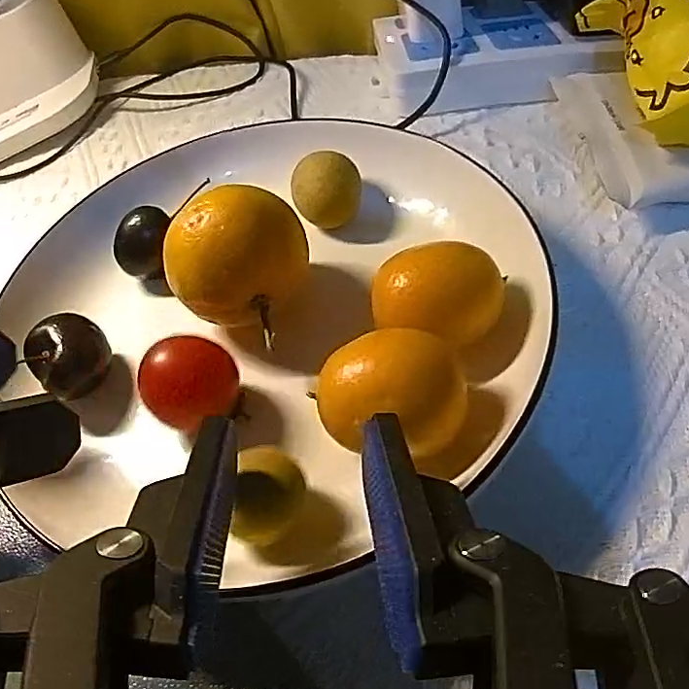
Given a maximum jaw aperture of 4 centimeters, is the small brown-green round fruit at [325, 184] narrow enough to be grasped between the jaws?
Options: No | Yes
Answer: Yes
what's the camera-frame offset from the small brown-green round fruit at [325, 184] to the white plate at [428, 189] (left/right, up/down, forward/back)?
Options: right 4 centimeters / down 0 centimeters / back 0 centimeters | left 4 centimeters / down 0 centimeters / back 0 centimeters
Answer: right 4 centimeters / down 0 centimeters / back 0 centimeters
